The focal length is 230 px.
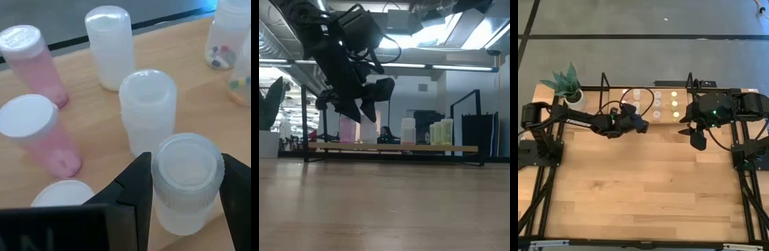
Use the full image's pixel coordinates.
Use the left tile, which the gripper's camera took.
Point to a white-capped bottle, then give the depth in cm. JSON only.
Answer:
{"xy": [187, 179], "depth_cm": 8.8}

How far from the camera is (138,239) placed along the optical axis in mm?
67

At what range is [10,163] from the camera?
0.586ft

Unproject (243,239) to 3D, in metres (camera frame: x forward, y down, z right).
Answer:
(0.072, 0.040, 0.041)

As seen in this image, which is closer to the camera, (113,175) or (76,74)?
(113,175)

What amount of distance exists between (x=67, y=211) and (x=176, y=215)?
0.080 m

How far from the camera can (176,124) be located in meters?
0.181

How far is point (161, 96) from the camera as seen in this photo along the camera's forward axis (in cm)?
12.2

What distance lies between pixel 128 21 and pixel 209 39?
3.17 inches

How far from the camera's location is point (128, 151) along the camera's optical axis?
0.173 m

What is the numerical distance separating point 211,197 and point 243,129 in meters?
0.103

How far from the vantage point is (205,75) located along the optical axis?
0.206 meters

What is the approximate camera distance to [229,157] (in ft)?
0.306

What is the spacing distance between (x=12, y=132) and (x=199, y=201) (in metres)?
0.092

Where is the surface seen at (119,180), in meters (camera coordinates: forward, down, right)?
(0.078, 0.019, -0.002)

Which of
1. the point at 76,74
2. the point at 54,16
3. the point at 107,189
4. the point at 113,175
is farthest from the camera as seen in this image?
the point at 54,16

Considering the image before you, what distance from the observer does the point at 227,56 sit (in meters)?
0.197

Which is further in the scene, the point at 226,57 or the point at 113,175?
the point at 226,57
